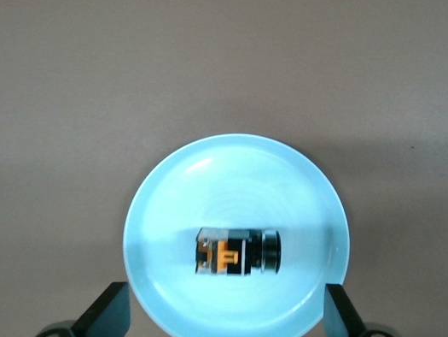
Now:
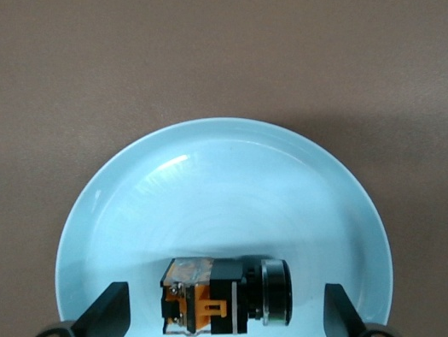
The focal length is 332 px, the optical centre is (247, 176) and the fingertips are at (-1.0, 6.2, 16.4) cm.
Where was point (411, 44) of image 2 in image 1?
[371, 89]
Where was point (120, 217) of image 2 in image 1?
[167, 197]
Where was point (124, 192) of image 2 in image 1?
[171, 180]
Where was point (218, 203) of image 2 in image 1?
[234, 190]
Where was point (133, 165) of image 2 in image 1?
[178, 163]
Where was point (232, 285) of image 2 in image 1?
[242, 242]
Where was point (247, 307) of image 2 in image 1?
[251, 258]
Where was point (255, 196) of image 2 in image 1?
[260, 187]
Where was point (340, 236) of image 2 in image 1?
[316, 219]
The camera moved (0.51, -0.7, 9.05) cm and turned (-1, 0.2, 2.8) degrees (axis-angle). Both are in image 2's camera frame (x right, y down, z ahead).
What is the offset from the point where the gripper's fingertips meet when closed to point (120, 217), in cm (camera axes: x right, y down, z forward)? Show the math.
Match in image 1: (167, 197)
Lens distortion: small
Without the rotation = (167, 197) rotated by (1, -0.2, -2.8) degrees = (167, 195)
Disparity in x = 167 - 120 = 47 px
Pixels from centre = 167 - 247 = -80 px
Depth = (focal length * move right - pixels from centre * move ahead) / disparity = (332 * 0.51 - (-80) * 9.05) / 47 = (169.32 - (-724)) / 47 = 893.32 / 47 = 19.0 cm
Right of the camera = (x - centre x) * depth / focal length = (120 - 247) * 19.0 / 332 = -7.3 cm
Down from the camera = (y - centre y) * depth / focal length = (217 - 176) * 19.0 / 332 = 2.3 cm
From the fingertips = (right, down, depth) - fingertips = (-7.3, 2.3, 19.0) - (-1.0, 6.2, 16.4) = (-6.3, -3.9, 2.6) cm
Between the fingers? no
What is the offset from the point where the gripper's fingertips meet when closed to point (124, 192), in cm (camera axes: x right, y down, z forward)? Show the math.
Match in image 1: (171, 180)
Lens distortion: small
Without the rotation = (171, 180) rotated by (1, -0.2, -2.8) degrees = (170, 178)
Disparity in x = 170 - 124 = 46 px
Pixels from centre = 170 - 247 = -77 px
Depth = (focal length * move right - pixels from centre * move ahead) / disparity = (332 * 0.51 - (-77) * 9.05) / 46 = (169.32 - (-696.85)) / 46 = 866.17 / 46 = 18.8 cm
Right of the camera = (x - centre x) * depth / focal length = (124 - 247) * 18.8 / 332 = -7.0 cm
Down from the camera = (y - centre y) * depth / focal length = (192 - 176) * 18.8 / 332 = 0.9 cm
From the fingertips = (right, down, depth) - fingertips = (-7.0, 0.9, 18.8) - (-1.0, 6.2, 16.4) = (-6.0, -5.3, 2.4) cm
Between the fingers? no
